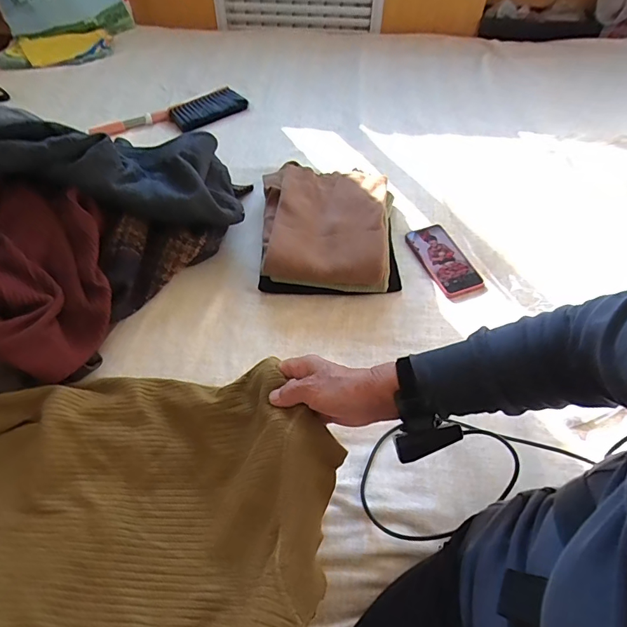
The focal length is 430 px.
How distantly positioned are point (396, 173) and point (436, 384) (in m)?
0.616

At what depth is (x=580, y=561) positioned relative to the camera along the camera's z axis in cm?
25.2

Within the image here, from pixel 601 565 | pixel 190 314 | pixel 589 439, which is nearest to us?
pixel 601 565

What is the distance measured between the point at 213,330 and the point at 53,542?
1.110 ft

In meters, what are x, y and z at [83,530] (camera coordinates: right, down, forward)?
(-0.260, 0.246, 0.478)

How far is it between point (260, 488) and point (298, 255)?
378 millimetres

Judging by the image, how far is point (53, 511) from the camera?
1.610ft

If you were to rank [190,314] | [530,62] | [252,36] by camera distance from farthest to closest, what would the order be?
[252,36] > [530,62] > [190,314]

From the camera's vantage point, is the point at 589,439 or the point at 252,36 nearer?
the point at 589,439

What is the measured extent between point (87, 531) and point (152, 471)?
89 mm

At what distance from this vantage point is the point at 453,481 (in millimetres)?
543

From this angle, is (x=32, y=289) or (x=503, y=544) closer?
(x=503, y=544)

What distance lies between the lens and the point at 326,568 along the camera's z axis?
0.479 meters

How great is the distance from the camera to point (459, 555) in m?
0.379

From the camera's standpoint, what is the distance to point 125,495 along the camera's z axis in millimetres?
506

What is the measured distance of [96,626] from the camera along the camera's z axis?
420 mm

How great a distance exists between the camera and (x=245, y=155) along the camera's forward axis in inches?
37.91

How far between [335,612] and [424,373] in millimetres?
281

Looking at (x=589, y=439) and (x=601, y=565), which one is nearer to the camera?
(x=601, y=565)

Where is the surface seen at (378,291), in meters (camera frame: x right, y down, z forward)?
(0.109, -0.036, 0.725)

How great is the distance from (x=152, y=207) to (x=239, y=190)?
0.238 meters

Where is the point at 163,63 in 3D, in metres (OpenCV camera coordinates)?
(-0.400, -0.665, 1.149)

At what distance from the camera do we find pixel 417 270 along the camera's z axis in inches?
29.92
